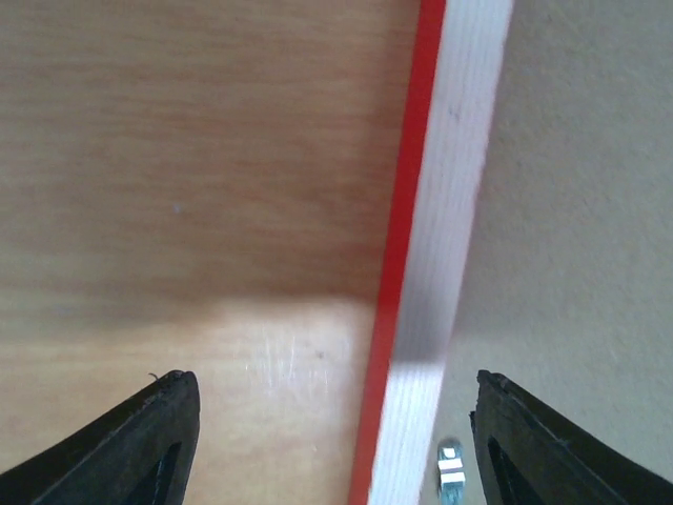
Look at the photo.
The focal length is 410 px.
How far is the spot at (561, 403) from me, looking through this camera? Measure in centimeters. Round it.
13
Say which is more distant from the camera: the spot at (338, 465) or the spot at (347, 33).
spot at (338, 465)
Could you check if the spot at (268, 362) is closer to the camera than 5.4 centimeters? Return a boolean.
false
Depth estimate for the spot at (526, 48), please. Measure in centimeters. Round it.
11
